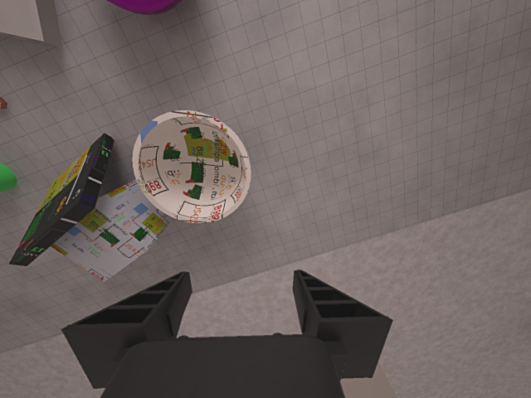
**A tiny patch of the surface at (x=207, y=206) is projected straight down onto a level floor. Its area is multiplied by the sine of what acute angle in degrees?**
Approximately 24°

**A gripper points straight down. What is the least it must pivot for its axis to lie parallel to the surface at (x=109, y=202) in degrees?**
Approximately 0°

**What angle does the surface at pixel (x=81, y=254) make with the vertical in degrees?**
Approximately 90°

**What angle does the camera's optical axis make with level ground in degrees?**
Approximately 67°

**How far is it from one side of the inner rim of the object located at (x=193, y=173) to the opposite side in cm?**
Approximately 9 centimeters

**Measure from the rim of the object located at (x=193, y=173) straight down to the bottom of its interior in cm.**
Approximately 5 centimeters

